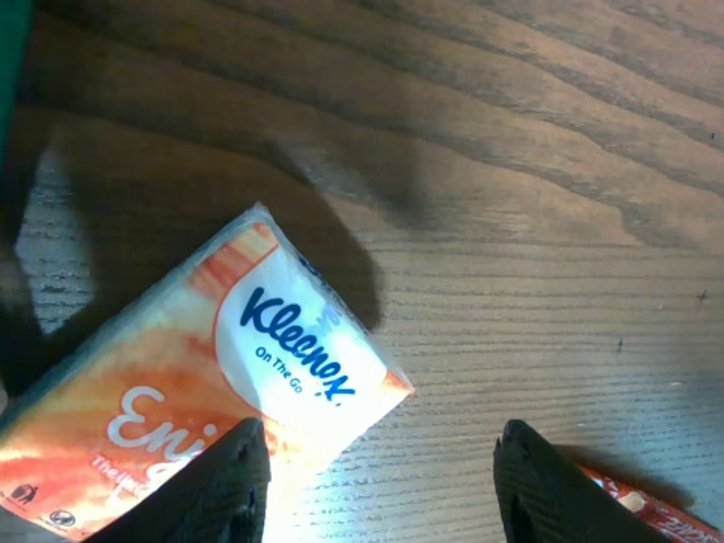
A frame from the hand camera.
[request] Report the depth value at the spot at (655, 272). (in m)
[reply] 0.16 m
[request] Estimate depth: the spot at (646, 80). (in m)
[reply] 0.14 m
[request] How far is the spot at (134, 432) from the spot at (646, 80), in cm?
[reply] 16 cm
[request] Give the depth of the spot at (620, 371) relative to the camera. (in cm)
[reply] 17 cm
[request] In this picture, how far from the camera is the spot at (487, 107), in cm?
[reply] 13 cm
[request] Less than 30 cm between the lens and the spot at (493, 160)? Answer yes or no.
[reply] yes
